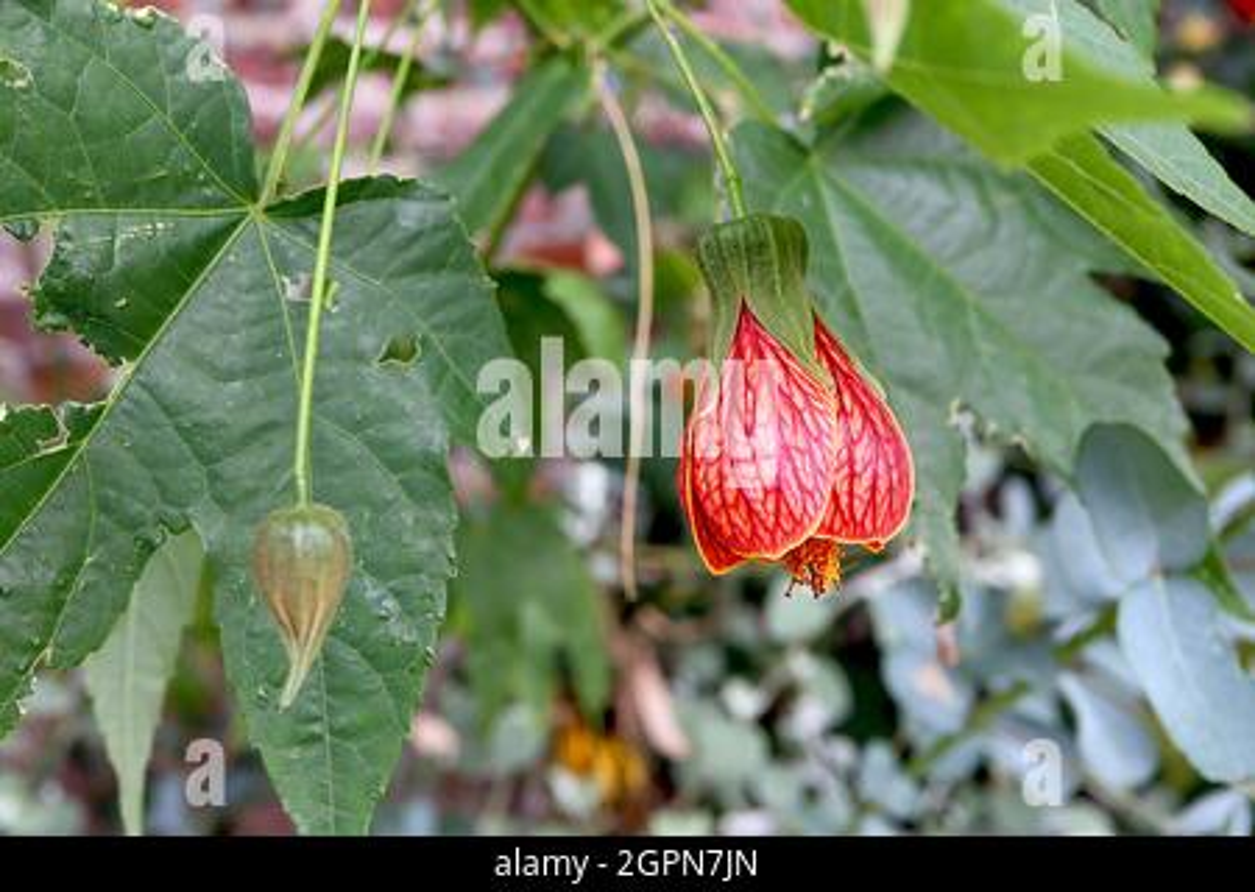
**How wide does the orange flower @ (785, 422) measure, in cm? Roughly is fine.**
around 2 cm

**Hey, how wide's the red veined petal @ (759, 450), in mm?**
around 16 mm

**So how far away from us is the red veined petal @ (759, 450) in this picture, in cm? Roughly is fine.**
around 30 cm

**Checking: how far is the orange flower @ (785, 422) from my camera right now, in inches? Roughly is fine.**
around 12 in

